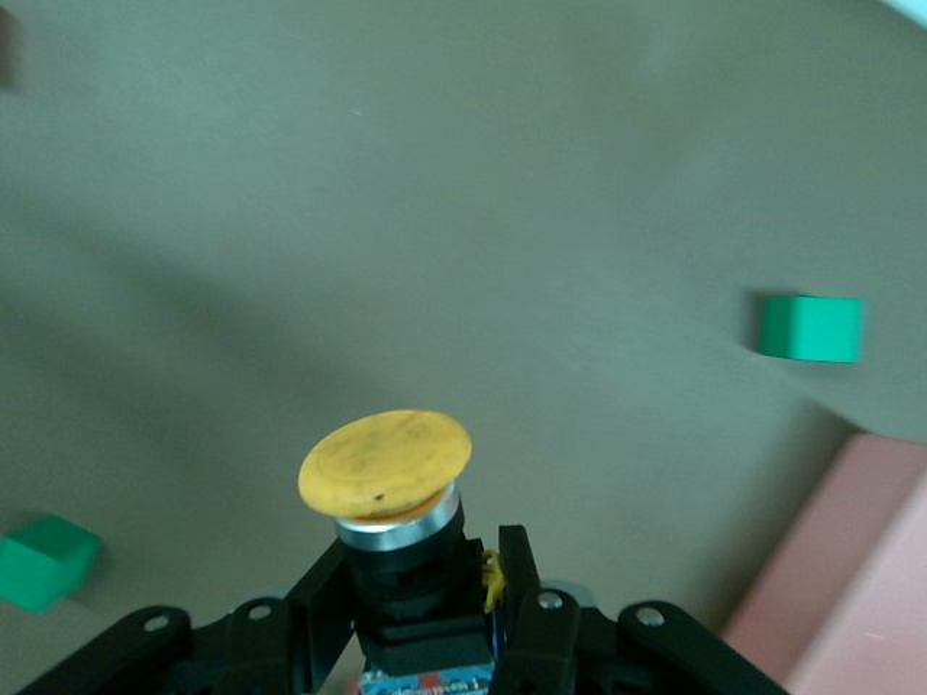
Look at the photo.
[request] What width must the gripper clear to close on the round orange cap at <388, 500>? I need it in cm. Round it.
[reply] 4 cm
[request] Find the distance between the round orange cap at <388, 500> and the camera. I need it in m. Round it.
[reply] 0.12 m
